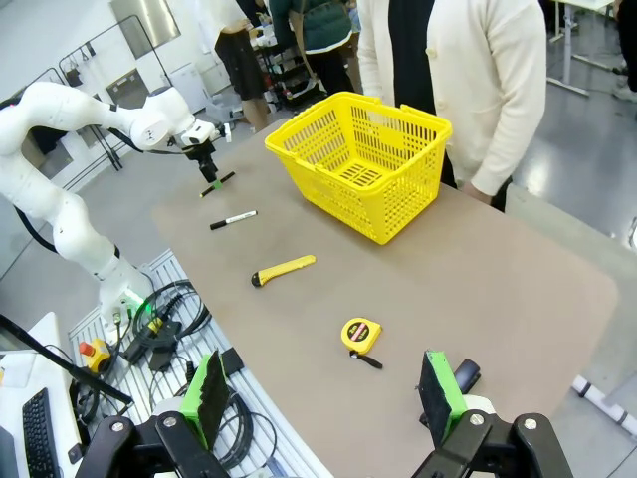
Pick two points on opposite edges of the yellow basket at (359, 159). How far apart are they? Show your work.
Actual span: about 27.8 cm
Edges: (324, 210), (389, 106)
Span in the image = sqrt((389 - 324)^2 + (210 - 106)^2) = 123 px
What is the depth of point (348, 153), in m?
0.938
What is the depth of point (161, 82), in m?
3.823
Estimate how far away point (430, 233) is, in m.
0.725
